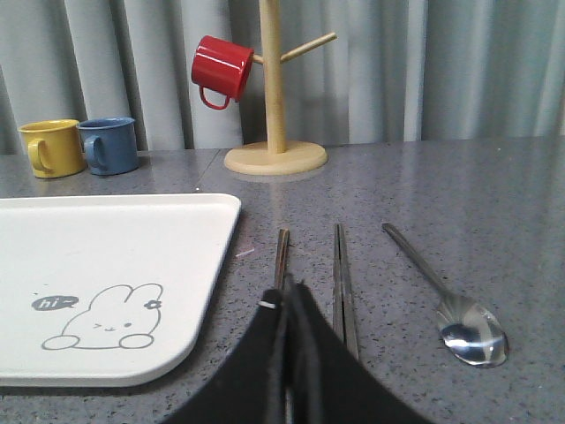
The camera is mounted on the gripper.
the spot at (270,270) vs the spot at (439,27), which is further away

The spot at (439,27)

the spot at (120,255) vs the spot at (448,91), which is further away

The spot at (448,91)

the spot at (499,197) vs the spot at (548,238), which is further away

The spot at (499,197)

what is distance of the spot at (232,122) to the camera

About 0.720 m

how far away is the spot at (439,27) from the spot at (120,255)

About 0.561 m

